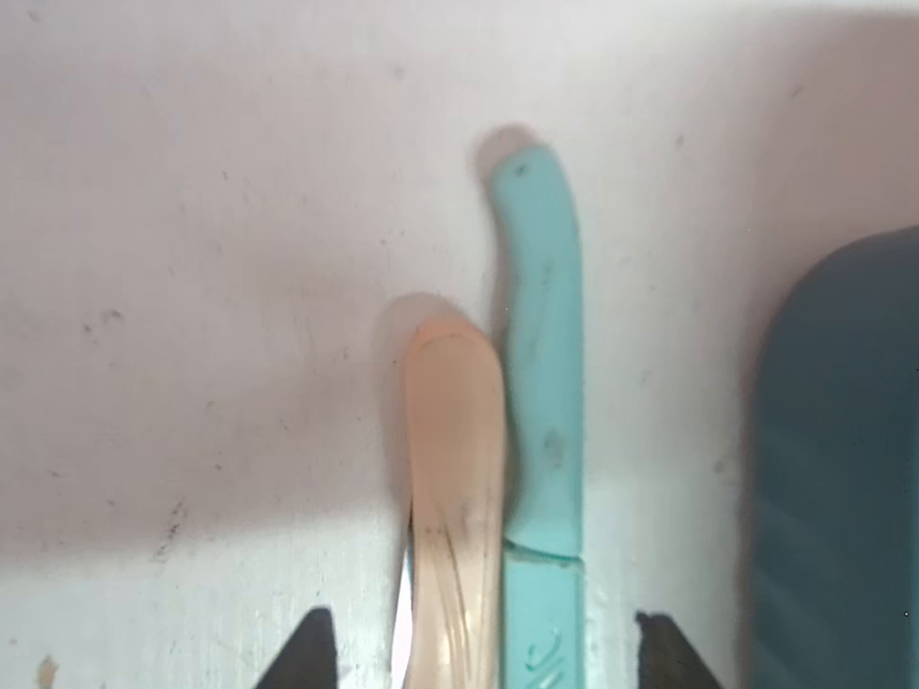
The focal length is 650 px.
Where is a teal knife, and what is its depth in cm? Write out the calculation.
Position in the image: (545, 657)
Edge pixels: (508, 509), (582, 508)
Size in pixels = √((582 - 508)² + (509 - 508)²) = 74 px
Actual size ≈ 1.7 cm
Distance from the camera = focal length × actual size / size in pixels = 650 × 1.7 / 74 = 14.9 cm
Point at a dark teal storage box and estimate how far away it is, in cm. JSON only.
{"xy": [841, 548], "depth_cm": 12.0}
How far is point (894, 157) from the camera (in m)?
0.172
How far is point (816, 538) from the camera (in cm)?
12.8
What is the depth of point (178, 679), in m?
0.137
